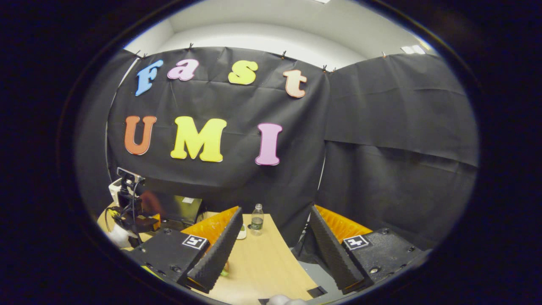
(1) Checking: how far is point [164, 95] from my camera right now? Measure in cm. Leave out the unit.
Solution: 61.5
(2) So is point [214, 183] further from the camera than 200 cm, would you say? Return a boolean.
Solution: false
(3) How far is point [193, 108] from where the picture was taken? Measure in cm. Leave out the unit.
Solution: 70.7
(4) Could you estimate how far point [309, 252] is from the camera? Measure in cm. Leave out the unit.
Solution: 92.5
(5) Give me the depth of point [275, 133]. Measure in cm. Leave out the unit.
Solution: 85.2
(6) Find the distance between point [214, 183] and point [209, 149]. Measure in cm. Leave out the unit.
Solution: 24.2
